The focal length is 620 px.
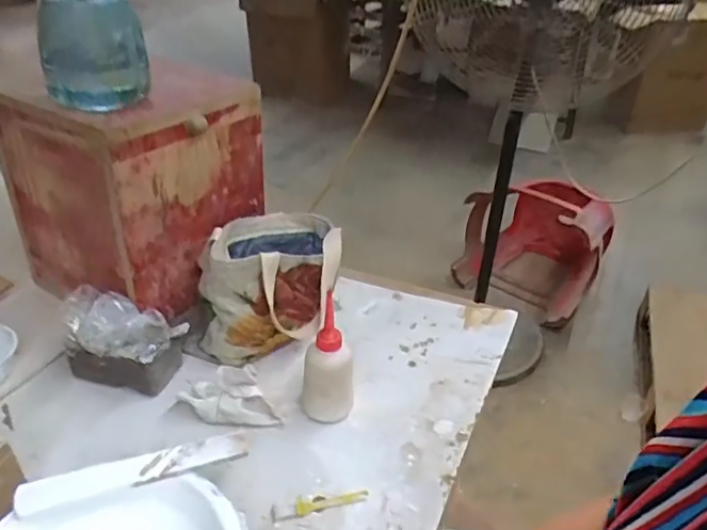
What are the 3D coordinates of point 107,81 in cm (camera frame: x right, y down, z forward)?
(-29.4, -21.9, 75.2)

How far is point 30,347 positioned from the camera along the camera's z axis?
2.707ft

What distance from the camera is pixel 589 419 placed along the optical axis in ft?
5.58

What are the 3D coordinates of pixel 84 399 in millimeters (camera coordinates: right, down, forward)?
(-334, 168, 774)

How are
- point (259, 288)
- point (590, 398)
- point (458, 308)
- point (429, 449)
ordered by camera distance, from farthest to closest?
point (590, 398), point (458, 308), point (259, 288), point (429, 449)

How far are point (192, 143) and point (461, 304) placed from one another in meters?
0.46

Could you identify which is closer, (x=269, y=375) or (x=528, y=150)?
(x=269, y=375)

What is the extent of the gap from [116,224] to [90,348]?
0.494ft

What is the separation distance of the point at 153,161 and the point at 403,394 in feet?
1.37

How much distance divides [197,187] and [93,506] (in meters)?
0.41

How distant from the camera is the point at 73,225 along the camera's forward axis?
2.631 feet

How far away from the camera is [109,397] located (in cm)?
77.6

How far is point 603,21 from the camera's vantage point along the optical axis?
1658 mm

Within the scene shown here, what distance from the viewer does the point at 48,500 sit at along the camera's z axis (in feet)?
1.80

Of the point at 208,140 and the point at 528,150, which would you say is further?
the point at 528,150

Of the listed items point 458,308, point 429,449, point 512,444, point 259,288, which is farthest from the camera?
point 512,444

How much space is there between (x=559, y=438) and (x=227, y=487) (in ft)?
3.98

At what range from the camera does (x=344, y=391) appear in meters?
0.71

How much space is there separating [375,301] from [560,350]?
1.08m

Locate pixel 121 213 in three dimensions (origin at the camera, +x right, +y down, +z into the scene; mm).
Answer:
(-275, -60, 740)

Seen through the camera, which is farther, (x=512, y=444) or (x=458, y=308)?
(x=512, y=444)

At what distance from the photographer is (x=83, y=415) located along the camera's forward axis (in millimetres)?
757

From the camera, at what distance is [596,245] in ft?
6.28
